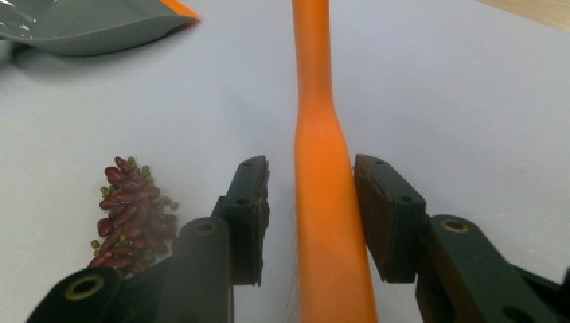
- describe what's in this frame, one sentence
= Black gripper fingers sit on either side of a long orange handle, with a pile of dark red and small green beans to the left and part of a grey dustpan-like object at the top left.
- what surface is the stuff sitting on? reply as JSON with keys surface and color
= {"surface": "smooth flat surface", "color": "white/light grey"}
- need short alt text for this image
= Gripper around orange handle beside beans
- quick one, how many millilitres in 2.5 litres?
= 2.5 litres is 2500 millilitres.
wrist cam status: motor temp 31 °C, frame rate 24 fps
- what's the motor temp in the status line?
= 31 °C
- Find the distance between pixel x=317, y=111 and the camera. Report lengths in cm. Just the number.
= 10.1
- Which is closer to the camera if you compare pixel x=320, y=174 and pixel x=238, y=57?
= pixel x=320, y=174
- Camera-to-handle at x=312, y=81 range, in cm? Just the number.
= 10.5
